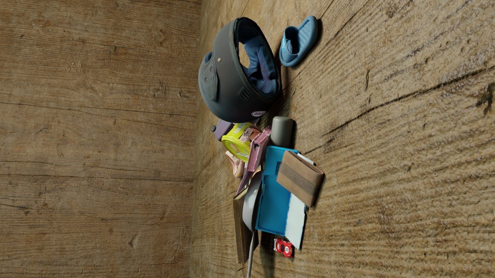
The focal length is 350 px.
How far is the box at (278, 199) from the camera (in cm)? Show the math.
Opposite edges: (290, 149), (278, 235)
Real size: about 23.7 cm
Size in pixels = sqrt((290 - 278)^2 + (235 - 149)^2) = 87 px
Distance from the camera = focal length * real size / size in pixels = 350 * 23.7 / 87 = 95.3 cm
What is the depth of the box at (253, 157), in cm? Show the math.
Opposite edges: (270, 126), (234, 197)
Real size: about 24.1 cm
Size in pixels = sqrt((270 - 234)^2 + (197 - 126)^2) = 80 px
Distance from the camera = focal length * real size / size in pixels = 350 * 24.1 / 80 = 105.4 cm
